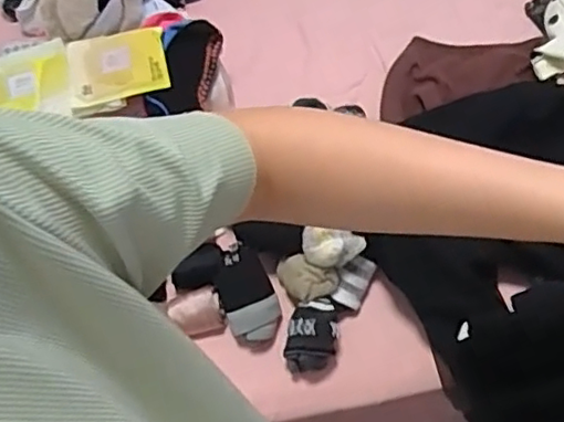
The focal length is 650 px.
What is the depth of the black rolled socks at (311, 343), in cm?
83.1
